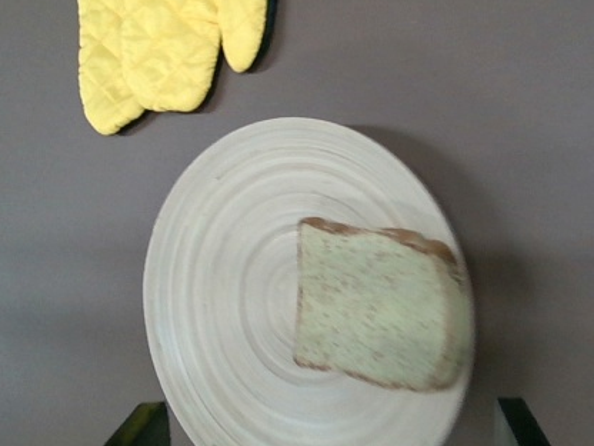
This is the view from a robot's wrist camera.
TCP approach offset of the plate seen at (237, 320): 12.3 inches
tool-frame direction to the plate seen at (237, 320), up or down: down
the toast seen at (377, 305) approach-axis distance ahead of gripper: 8.6 inches
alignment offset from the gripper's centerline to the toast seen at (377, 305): 0.7 inches to the right and 1.3 inches down
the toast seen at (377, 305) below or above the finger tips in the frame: above
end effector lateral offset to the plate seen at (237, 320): 4.0 inches to the left
